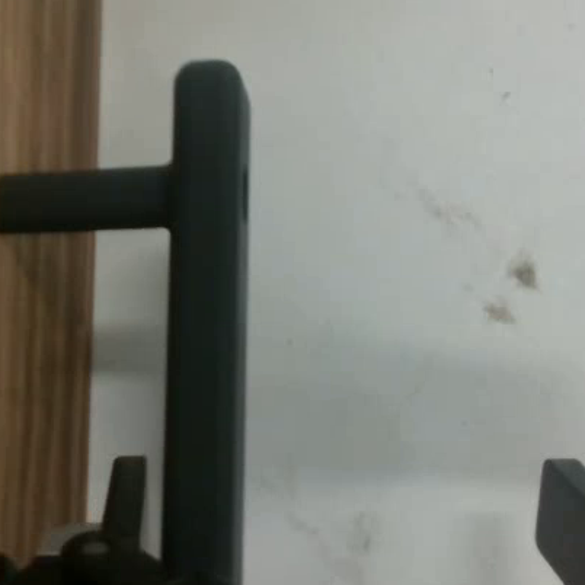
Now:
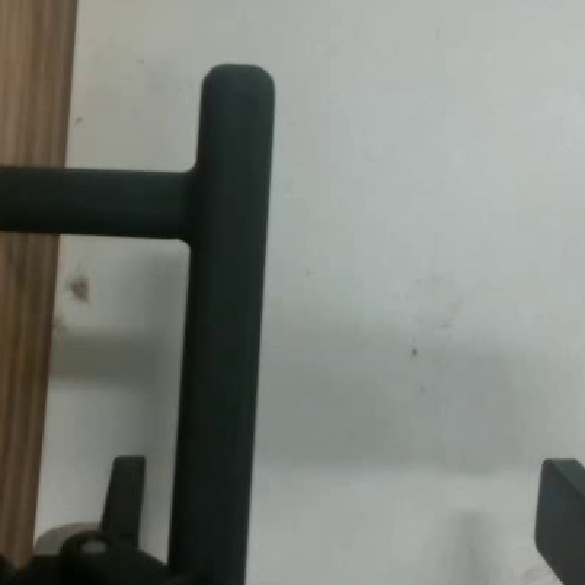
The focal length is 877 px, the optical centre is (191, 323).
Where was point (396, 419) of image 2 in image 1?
out of view
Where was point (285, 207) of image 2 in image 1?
out of view
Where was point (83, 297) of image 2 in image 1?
[530, 282]
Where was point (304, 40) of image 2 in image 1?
out of view
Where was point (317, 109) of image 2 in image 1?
out of view
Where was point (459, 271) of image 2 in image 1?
out of view
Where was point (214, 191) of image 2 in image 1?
moved
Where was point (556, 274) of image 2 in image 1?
out of view
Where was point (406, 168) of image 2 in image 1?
out of view
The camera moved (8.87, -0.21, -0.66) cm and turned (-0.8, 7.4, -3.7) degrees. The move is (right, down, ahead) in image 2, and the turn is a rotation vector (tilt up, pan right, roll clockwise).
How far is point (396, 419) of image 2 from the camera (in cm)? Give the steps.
Match in image 1: out of view, so can't triangulate
Depth by eye: about 23.5 cm
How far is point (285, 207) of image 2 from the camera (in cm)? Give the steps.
Match in image 1: out of view, so can't triangulate
Depth by eye: about 24.4 cm
